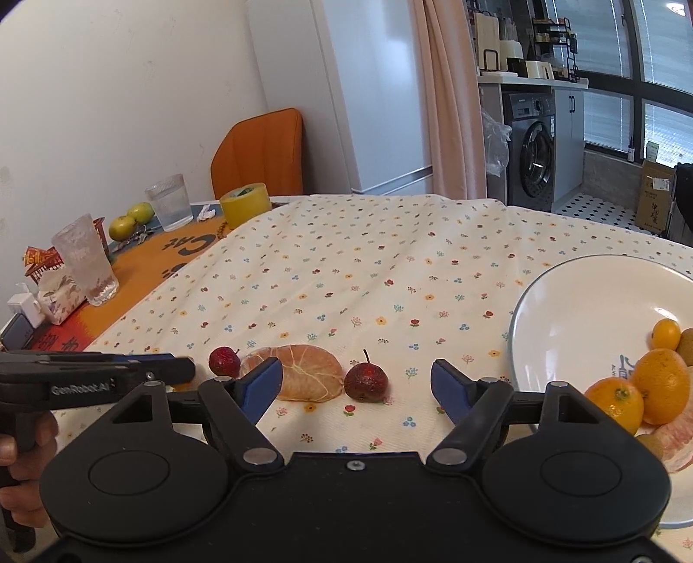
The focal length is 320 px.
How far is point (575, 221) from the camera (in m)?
0.32
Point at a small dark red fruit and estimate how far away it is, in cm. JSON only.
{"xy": [367, 382], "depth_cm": 17.9}
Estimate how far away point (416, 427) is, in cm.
16.8
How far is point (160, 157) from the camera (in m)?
1.00
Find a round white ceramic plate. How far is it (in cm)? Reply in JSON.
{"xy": [581, 325], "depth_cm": 18.3}
